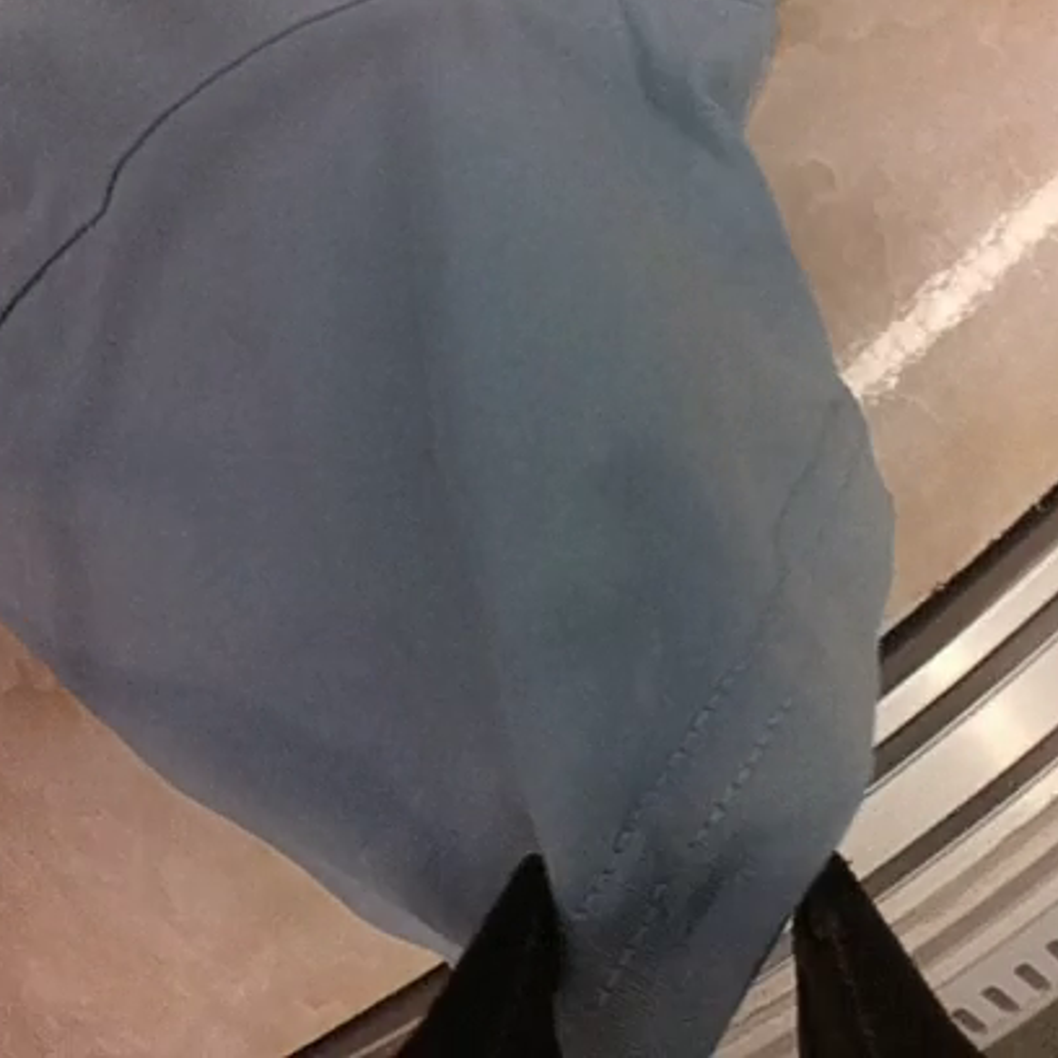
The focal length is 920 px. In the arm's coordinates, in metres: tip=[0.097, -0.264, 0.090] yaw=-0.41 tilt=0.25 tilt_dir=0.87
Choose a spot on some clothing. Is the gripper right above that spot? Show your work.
Clothing: pixel (335, 346)
Spot straight below the gripper: (650, 654)
Gap right in the image ≈ -0.054 m
Gap up in the image ≈ 0.053 m
Image right, in the arm's axes = (cos(yaw), sin(yaw)) = (cos(-0.41), sin(-0.41)) = (0.917, -0.399)
Image up, in the arm's axes = (-sin(yaw), cos(yaw)) = (0.399, 0.917)
Move = gap right × image right + gap up × image up = -0.054 × (0.917, -0.399) + 0.053 × (0.399, 0.917) = (-0.028, 0.070) m
Target = tip + move = (0.097, -0.264) + (-0.028, 0.070) = (0.069, -0.194) m
Length of the move = √((-0.028)² + 0.070²) = 0.075 m
Lined up (within 0.02 m)? 0.075 ≥ 0.02, so no
